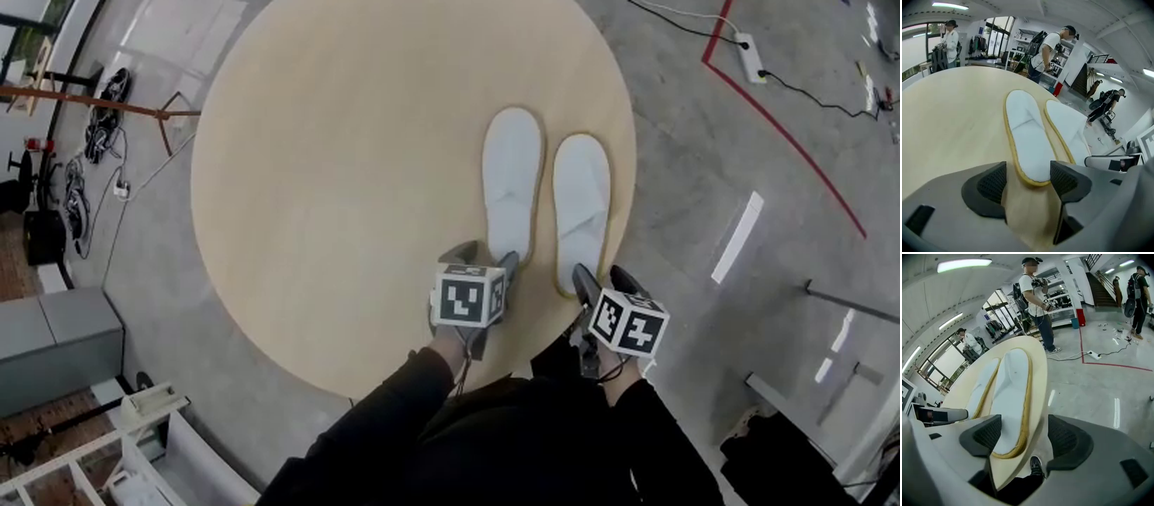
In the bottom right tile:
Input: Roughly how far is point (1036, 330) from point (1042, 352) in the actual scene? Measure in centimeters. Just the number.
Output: 282.3
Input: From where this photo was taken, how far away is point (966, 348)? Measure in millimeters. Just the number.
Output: 1620
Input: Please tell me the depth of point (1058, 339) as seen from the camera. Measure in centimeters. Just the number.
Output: 172.8
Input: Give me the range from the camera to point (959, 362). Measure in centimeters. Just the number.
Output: 344.3
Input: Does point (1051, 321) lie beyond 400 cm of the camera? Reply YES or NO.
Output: NO.
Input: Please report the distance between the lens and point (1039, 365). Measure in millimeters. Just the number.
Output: 159
